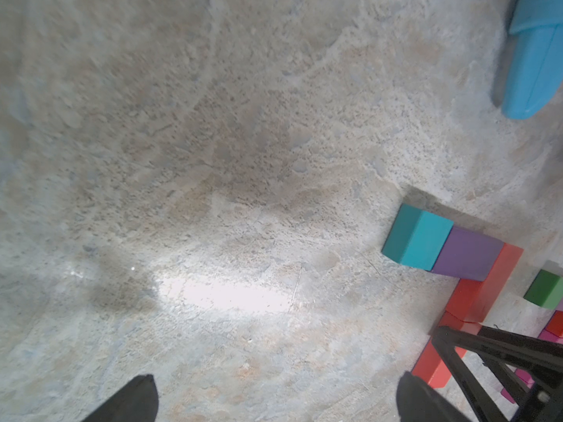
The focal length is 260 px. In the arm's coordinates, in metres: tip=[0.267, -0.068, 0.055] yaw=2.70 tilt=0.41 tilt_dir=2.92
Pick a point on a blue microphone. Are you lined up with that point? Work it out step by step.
Blue microphone: at (545, 52)
Where the gripper would land: (244, 310)
Gap right in the image ≈ 0.138 m
Gap up in the image ≈ 0.110 m
Image right, in the arm's axes = (cos(yaw), sin(yaw)) = (cos(2.70), sin(2.70)) = (-0.904, 0.427)
Image up, in the arm's axes = (-sin(yaw), cos(yaw)) = (-0.427, -0.904)
Move = gap right * image right + gap up * image up = 0.138 * (-0.904, 0.427) + 0.110 * (-0.427, -0.904) = (-0.172, -0.041) m
New position = tip + move = (0.267, -0.068) + (-0.172, -0.041) = (0.095, -0.109) m
Distance to move = sqrt((-0.172)^2 + (-0.041)^2) = 0.177 m
Lined up (within 0.02 m)? 0.177 >= 0.02, so no
